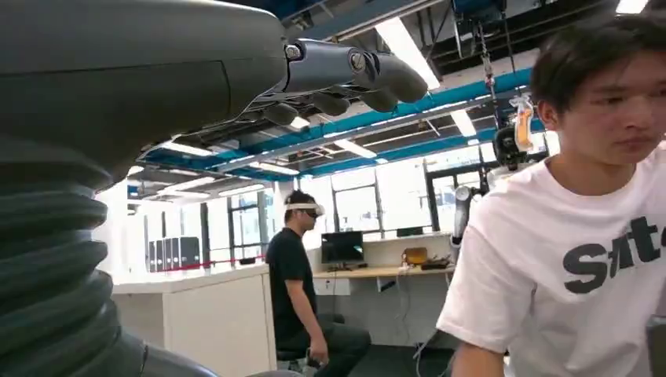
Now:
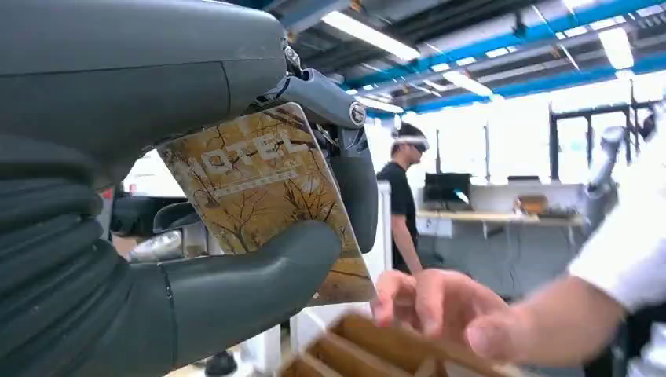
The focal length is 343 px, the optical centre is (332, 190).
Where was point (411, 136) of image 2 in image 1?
[303, 203]
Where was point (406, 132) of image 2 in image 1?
[297, 199]
